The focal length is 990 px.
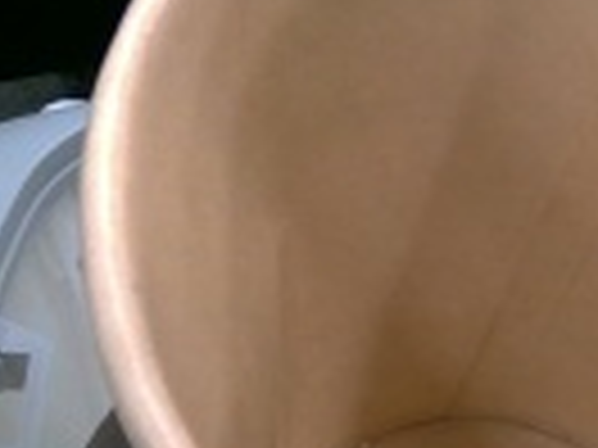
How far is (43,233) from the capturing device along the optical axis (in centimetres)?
21.2

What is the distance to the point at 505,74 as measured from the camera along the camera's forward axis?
0.345ft

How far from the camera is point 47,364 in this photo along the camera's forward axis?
183 mm

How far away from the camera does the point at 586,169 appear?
0.113m

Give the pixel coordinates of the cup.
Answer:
(532, 319)

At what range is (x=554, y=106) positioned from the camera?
0.351 feet

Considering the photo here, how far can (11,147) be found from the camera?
8.56 inches

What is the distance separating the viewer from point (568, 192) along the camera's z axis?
118 mm

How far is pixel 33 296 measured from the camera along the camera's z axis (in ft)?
0.659
